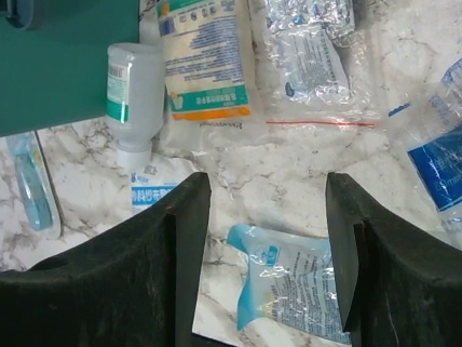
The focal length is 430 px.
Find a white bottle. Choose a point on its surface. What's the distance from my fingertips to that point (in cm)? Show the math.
Where the fingertips would meet: pixel (267, 180), depth ≈ 14.9 cm
White bottle: pixel (135, 64), depth ≈ 31.9 cm
Ahead = object depth − fingertip depth = 31.9 − 14.9 = 17.0 cm
Right of the fingertips ≈ -10.7 cm
Down from the fingertips ≈ -6.6 cm
Distance = √(ahead² + right² + down²) = √(17.0² + (-10.7)² + (-6.6)²) = 21.1 cm
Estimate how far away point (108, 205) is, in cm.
44.3
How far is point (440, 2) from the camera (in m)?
0.225
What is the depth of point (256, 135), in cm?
29.5
